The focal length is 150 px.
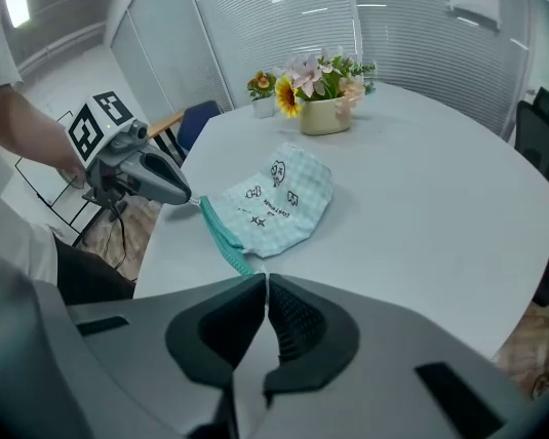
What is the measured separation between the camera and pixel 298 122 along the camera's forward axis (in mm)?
394

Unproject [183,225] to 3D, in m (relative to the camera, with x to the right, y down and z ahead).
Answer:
(-0.155, 0.012, 0.243)

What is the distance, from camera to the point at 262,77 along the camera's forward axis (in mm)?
373

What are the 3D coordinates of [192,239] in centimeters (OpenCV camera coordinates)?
(-12.4, 3.2, 21.9)

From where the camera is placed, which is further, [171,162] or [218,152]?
[218,152]

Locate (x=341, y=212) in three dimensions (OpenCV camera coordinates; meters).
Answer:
(0.087, -0.008, 0.194)

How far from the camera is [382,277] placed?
140 mm

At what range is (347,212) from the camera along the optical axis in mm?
192

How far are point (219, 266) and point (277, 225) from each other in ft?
0.294

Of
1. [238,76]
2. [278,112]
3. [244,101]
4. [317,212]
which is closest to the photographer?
[317,212]

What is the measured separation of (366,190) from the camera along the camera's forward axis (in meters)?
0.205

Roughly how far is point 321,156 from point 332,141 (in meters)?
0.067

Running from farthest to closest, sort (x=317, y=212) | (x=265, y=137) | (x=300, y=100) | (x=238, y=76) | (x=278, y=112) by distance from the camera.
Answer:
(x=238, y=76)
(x=278, y=112)
(x=265, y=137)
(x=300, y=100)
(x=317, y=212)

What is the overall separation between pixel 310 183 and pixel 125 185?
0.801 feet

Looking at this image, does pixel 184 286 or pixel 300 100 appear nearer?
pixel 184 286

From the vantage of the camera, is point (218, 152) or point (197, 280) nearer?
point (197, 280)

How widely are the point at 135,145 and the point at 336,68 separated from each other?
39.4 centimetres

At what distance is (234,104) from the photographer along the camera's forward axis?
120.9 cm

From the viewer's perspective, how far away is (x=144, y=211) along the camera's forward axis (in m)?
1.645

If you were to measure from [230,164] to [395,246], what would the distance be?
33.2 centimetres

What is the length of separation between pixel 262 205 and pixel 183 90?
2051mm

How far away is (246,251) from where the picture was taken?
183 millimetres

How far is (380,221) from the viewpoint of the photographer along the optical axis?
0.572ft
